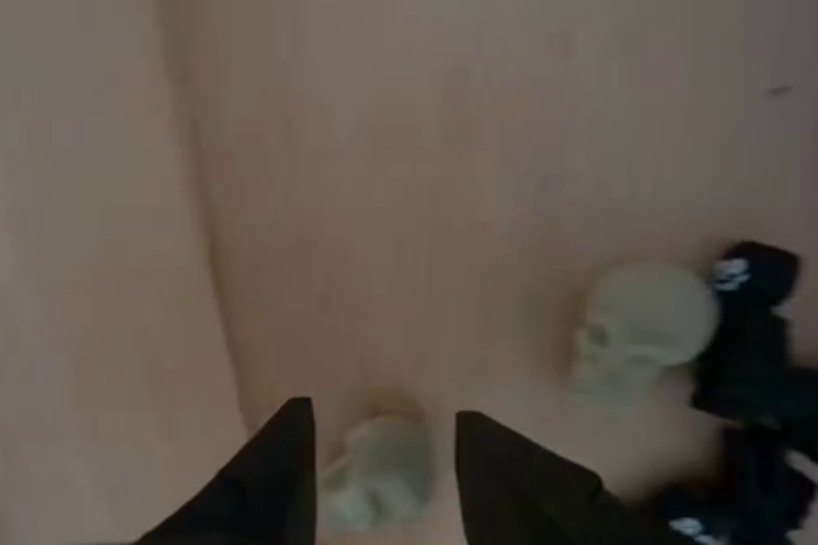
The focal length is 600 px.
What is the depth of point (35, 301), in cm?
13.6
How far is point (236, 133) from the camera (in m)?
0.123
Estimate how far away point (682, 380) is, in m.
0.128
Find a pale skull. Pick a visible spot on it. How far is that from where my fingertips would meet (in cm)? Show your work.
Where the fingertips would meet: at (415, 441), depth ≈ 11.0 cm
Pale skull: at (653, 310), depth ≈ 11.2 cm
Ahead = object depth - fingertip depth = 11.2 - 11.0 = 0.2 cm
Right of the fingertips ≈ 4.5 cm
Down from the fingertips ≈ -2.4 cm
Total distance = √(ahead² + right² + down²) = √(0.2² + 4.5² + (-2.4)²) = 5.1 cm
